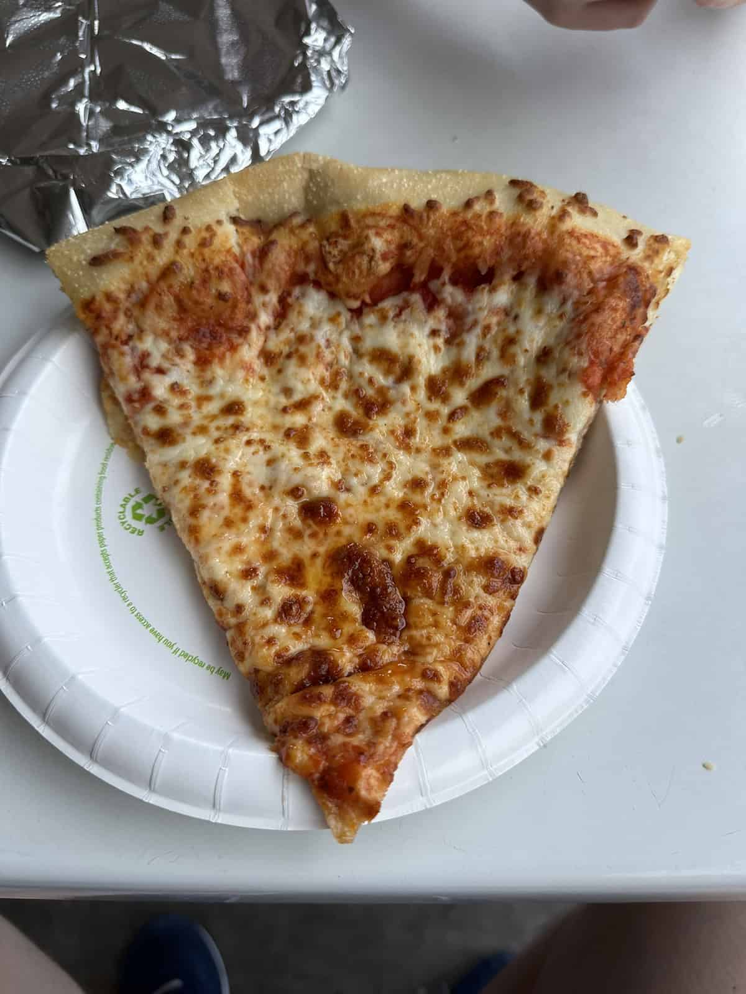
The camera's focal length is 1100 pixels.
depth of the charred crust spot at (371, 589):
34.4 cm
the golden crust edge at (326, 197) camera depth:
37.5 cm
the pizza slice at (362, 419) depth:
37.3 cm
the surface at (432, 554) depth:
34.9 cm
